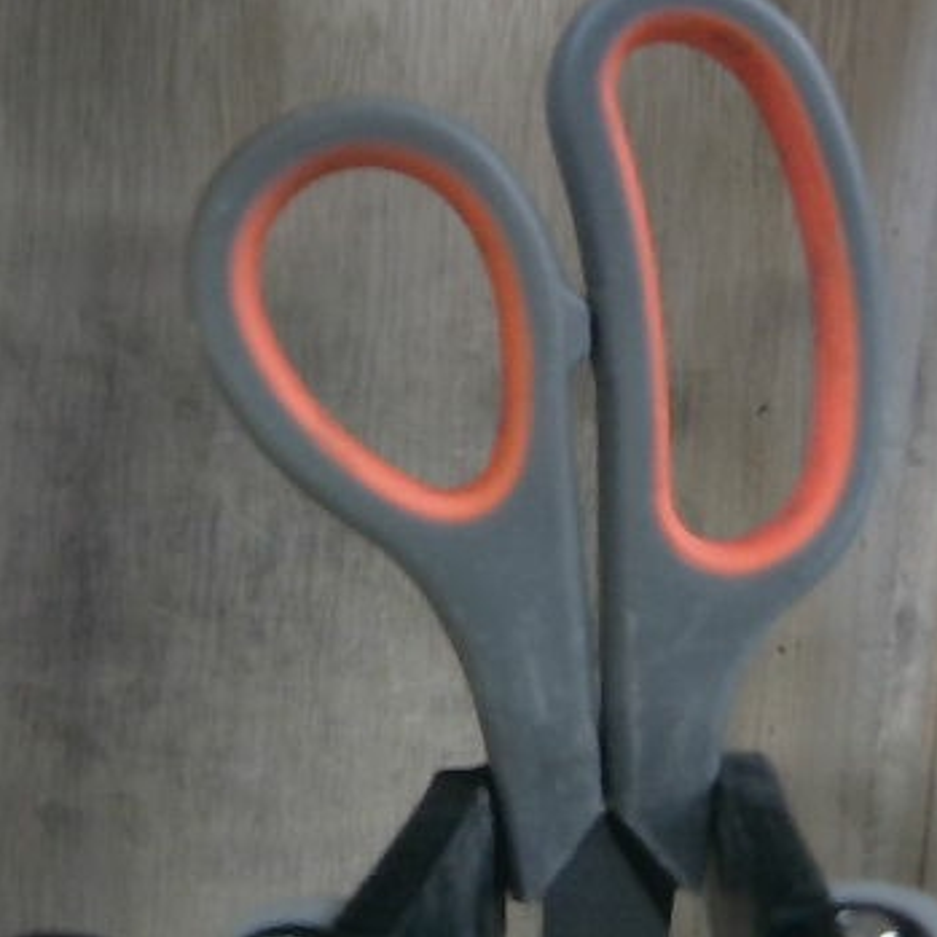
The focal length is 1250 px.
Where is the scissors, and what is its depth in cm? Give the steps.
Pixel: (602, 742)
Edge pixels: (399, 562), (878, 286)
Apparent span = √((878 - 399)² + (562 - 286)²) = 553 px
Real span ≈ 6.5 cm
Distance from the camera = focal length × real span / apparent span = 1250 × 6.5 / 553 = 14.7 cm
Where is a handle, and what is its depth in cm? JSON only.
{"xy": [691, 602], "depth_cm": 13.9}
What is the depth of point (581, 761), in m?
0.138
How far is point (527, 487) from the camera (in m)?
0.135
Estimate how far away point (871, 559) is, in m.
0.209
